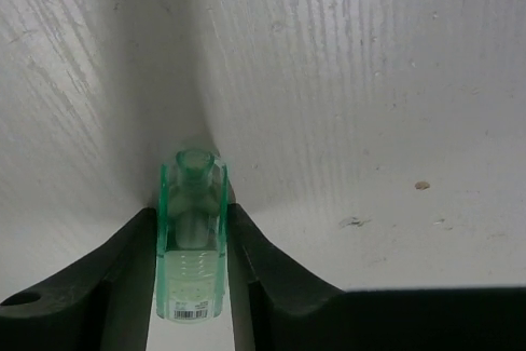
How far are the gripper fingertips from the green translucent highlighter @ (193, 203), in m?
It measures 0.017 m.
